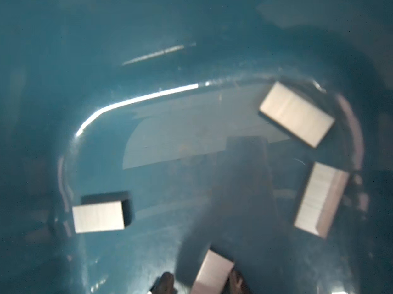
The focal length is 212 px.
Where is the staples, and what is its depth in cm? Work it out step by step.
Pixel: (210, 284)
Edge pixels: (195, 278), (223, 290)
Apparent span = √((223 − 195)² + (290 − 278)²) = 30 px
Actual span ≈ 1.3 cm
Distance from the camera = focal length × actual span ÷ apparent span = 212 × 1.3 ÷ 30 = 9.2 cm
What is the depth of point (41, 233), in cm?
10.0
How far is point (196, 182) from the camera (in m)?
0.096
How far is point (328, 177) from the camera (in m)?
0.083
